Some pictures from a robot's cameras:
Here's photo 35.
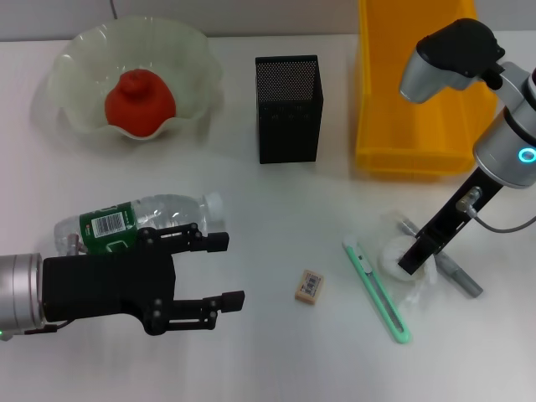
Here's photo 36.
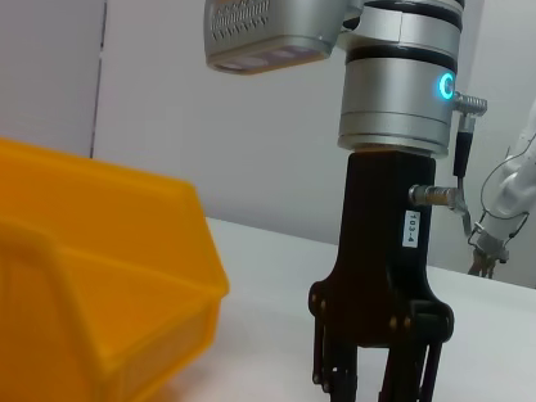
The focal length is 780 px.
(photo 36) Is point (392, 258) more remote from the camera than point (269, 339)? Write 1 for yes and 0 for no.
0
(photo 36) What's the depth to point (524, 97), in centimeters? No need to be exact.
255
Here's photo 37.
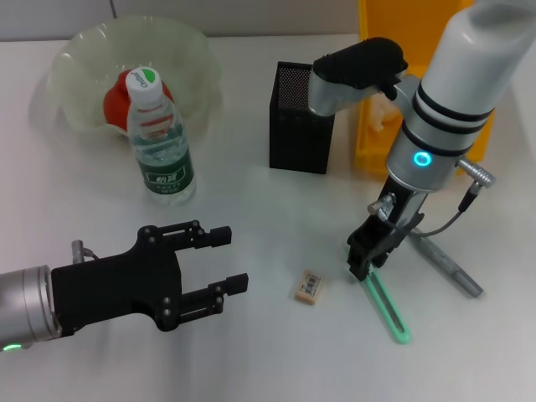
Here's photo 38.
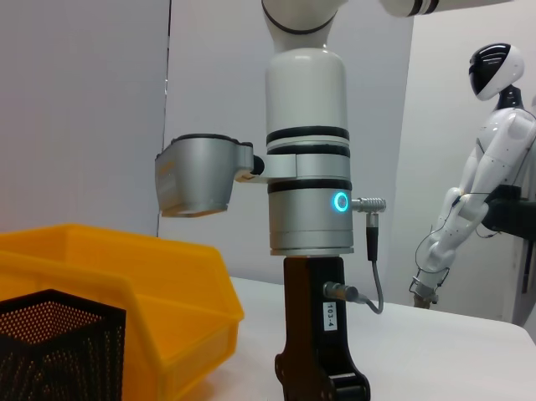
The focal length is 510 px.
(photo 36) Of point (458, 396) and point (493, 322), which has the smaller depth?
point (458, 396)
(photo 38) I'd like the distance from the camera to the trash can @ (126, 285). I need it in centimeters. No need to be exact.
37
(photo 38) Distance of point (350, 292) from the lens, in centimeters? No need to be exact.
37
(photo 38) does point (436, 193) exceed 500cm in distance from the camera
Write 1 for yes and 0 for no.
0
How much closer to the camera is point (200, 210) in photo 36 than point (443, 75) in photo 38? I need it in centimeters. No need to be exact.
202
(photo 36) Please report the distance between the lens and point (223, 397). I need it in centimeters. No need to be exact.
49
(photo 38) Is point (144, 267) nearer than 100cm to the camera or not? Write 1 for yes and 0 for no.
1
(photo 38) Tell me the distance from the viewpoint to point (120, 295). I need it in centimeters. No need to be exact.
38
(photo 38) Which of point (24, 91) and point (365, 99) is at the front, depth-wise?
point (24, 91)
